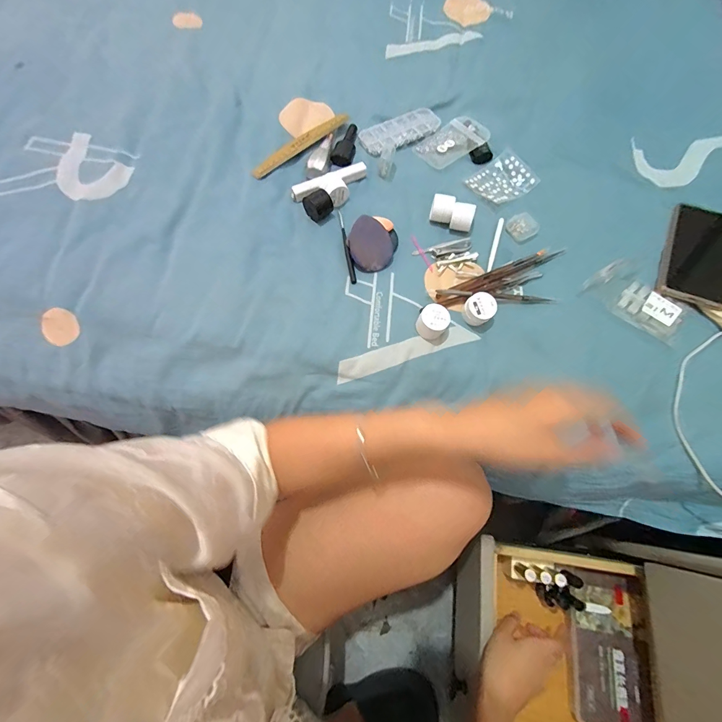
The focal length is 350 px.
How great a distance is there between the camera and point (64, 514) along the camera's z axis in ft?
0.535

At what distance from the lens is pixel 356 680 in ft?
2.129

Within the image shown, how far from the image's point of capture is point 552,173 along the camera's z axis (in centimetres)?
51.1

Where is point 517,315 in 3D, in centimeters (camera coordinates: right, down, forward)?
(19.3, -5.6, 43.0)

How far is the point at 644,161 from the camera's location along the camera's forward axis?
0.517 meters

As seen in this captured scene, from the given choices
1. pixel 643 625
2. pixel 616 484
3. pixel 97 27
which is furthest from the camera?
pixel 97 27

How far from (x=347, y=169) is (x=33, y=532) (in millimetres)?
500

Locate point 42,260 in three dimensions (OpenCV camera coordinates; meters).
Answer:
(-0.400, -0.126, 0.438)

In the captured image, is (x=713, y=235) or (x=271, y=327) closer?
(x=271, y=327)

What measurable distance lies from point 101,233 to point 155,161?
132 mm

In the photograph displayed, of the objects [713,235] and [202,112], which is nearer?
[202,112]

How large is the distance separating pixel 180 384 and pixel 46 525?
0.935 ft

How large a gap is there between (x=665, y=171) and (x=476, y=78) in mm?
327

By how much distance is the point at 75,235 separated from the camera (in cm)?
44.8

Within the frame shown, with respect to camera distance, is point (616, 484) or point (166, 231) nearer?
point (616, 484)

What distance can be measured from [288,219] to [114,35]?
484 mm

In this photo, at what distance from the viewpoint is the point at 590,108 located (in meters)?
0.550

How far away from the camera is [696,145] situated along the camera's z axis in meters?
0.517

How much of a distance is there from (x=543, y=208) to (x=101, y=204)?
0.607m

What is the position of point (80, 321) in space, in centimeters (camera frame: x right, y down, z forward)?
(-34.5, -4.9, 42.9)

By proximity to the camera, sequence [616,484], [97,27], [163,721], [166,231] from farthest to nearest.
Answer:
[97,27] > [166,231] > [616,484] > [163,721]

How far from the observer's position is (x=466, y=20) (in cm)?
63.7

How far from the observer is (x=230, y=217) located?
0.469 meters
